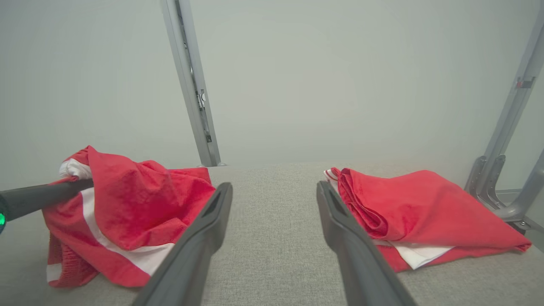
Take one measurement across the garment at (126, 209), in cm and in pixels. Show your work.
Actual size ≈ 12.5 cm
Edges: (113, 282), (135, 162)
Size in the image = √((135 - 113)² + (282 - 162)²) = 122 px
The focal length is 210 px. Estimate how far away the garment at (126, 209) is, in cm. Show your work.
Depth = focal length · actual size / size in the image = 210 · 12.5 / 122 = 21.5 cm
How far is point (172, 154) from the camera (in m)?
0.746
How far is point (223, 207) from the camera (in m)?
0.089
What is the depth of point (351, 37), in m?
0.568
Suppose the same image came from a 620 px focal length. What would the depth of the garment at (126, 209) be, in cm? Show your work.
Depth = focal length · actual size / size in the image = 620 · 12.5 / 122 = 63.5 cm
